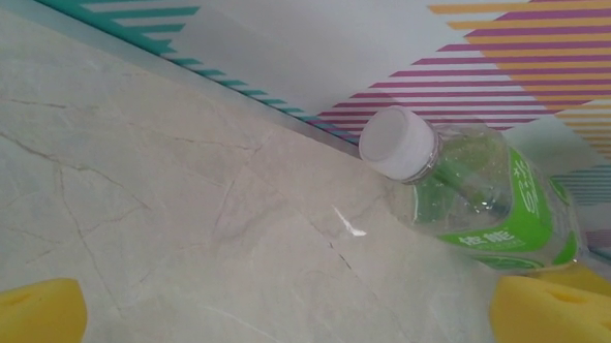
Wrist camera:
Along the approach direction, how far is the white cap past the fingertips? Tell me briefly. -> 3.8 in along the approach axis.
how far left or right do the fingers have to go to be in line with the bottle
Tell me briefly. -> It's 3.7 in right.
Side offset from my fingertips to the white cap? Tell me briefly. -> 2.0 in right, approximately.
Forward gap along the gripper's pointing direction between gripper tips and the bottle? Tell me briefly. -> Approx. 3.9 in.
